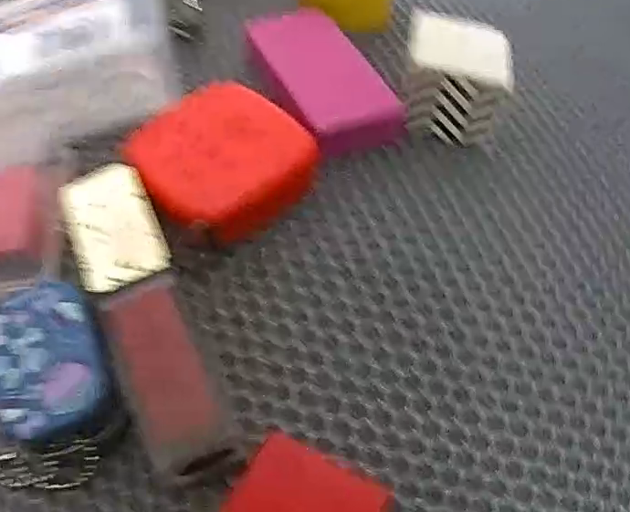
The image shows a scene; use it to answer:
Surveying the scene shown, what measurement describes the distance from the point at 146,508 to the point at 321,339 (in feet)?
0.18

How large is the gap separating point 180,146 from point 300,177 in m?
0.03

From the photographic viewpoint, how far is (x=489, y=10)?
20.0 centimetres

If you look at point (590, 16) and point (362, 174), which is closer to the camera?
point (362, 174)

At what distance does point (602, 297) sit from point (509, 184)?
0.131ft

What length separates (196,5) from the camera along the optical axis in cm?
19.6

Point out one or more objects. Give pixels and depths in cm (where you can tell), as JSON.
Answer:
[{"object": "blue patterned case", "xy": [46, 361]}, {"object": "magenta block", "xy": [324, 83], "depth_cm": 15.9}, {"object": "striped white cube", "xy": [461, 74], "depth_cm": 14.8}, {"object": "rounded orange-red box", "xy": [224, 161], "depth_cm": 13.5}]

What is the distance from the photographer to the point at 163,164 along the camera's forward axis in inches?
5.29

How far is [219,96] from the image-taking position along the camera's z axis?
147 millimetres

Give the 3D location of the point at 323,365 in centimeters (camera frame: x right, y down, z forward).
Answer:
(0.2, 2.4, 12.3)

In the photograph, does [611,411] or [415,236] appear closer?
[611,411]

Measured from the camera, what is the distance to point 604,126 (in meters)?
0.17

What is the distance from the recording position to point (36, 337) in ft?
0.36

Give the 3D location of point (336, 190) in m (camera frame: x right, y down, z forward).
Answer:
(0.006, -0.018, 0.150)

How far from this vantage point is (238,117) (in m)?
0.14

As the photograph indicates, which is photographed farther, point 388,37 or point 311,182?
point 388,37

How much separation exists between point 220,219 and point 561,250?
8.8cm

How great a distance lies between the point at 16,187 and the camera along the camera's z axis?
12.8 centimetres
